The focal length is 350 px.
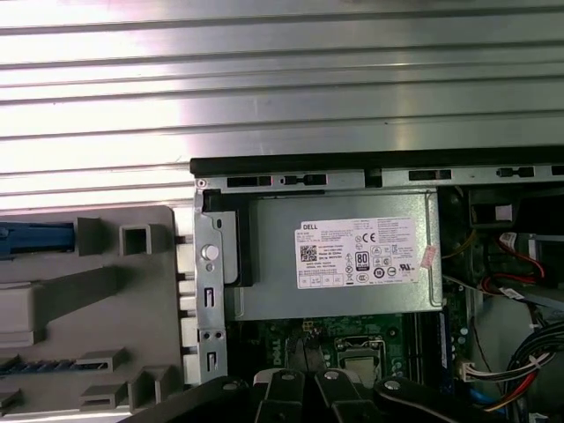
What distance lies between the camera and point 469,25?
0.39 metres

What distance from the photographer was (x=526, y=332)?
0.37 meters

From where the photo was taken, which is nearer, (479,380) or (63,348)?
(479,380)

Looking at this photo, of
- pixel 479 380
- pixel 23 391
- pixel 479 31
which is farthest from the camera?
pixel 479 31

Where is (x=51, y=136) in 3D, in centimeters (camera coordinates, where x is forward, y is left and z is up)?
(37.3, 24.9, 8.5)

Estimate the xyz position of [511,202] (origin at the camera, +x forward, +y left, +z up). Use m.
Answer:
(0.225, -0.150, 0.009)

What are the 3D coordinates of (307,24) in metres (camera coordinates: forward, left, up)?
(0.381, -0.028, 0.210)

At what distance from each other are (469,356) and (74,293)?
382mm

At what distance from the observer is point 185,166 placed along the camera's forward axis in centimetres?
37.5

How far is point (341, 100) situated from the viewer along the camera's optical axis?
381 millimetres

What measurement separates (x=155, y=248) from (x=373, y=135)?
10.07 inches

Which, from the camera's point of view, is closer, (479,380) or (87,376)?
(479,380)

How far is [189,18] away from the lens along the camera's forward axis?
1.240ft

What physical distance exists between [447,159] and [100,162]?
1.107 feet

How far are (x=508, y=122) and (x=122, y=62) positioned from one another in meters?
0.43

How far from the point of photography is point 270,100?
37.9cm

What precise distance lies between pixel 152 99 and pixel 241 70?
101 millimetres

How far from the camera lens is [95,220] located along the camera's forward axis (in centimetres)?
35.8

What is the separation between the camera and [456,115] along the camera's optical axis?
382 millimetres

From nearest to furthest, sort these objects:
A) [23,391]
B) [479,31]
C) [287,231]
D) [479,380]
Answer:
[287,231]
[479,380]
[23,391]
[479,31]

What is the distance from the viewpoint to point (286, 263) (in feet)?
0.72

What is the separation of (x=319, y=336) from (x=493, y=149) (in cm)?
23.6
